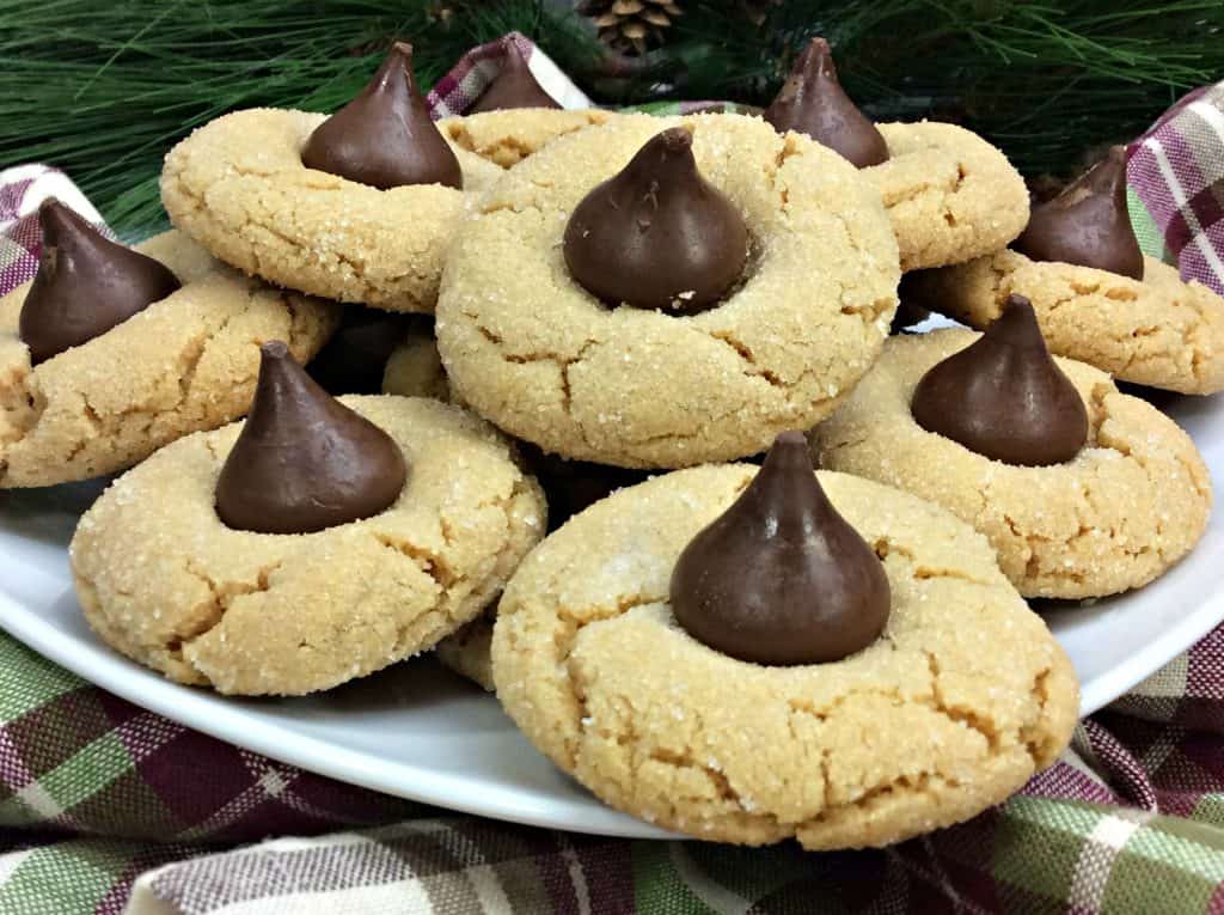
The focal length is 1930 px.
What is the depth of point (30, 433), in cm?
23.8
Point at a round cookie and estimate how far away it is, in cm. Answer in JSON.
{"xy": [781, 720], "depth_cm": 18.5}
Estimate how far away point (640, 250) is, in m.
0.223
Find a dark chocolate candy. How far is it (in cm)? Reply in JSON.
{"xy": [781, 572], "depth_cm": 19.2}
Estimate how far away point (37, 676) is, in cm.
22.0
